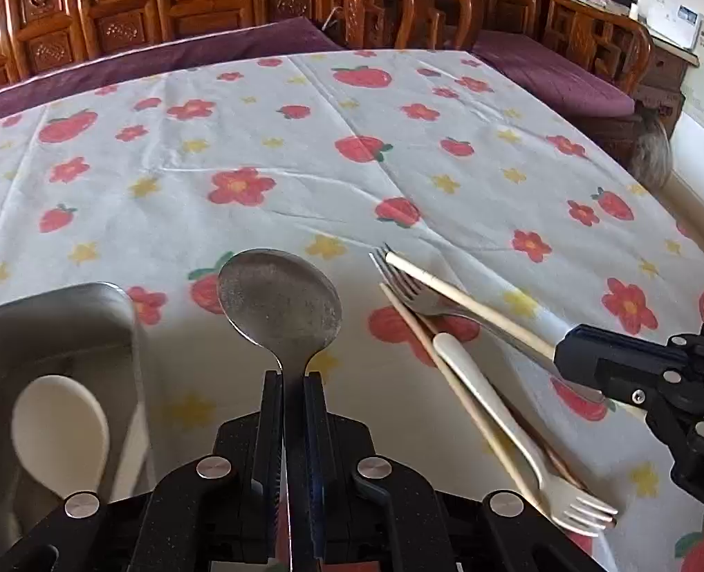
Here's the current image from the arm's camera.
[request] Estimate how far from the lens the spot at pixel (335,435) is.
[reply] Around 94mm
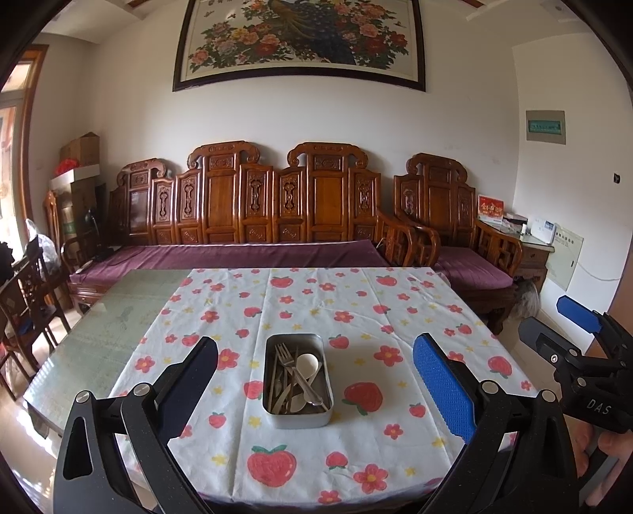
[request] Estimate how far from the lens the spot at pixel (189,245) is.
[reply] Around 1482mm
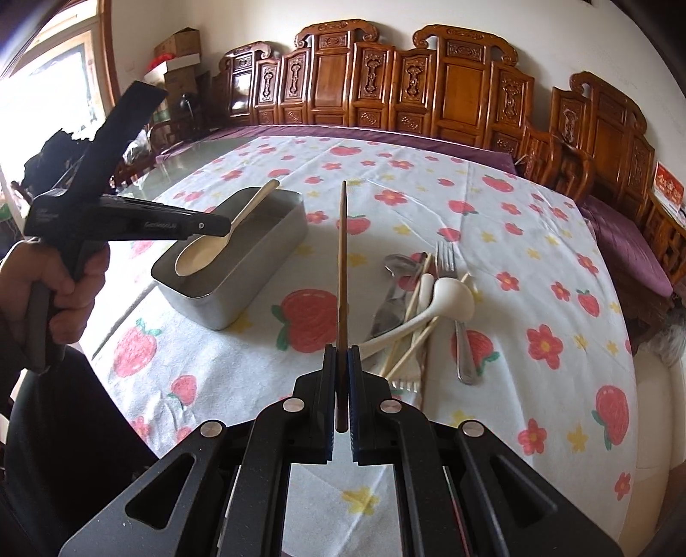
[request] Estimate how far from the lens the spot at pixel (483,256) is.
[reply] Around 326mm
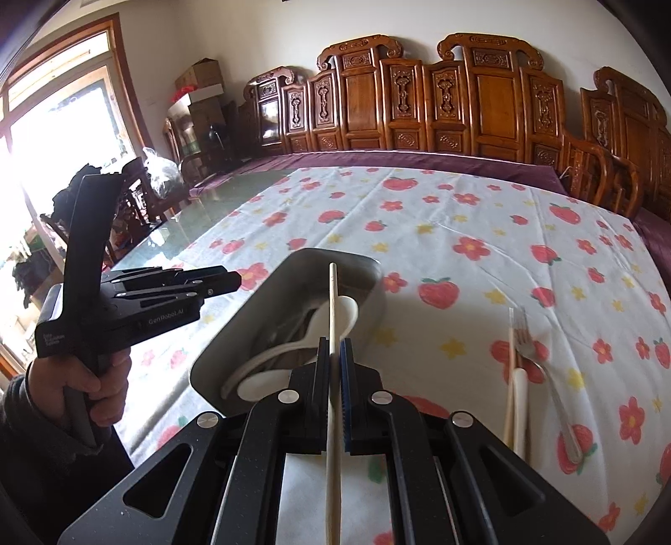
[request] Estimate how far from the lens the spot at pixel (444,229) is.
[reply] Around 381mm
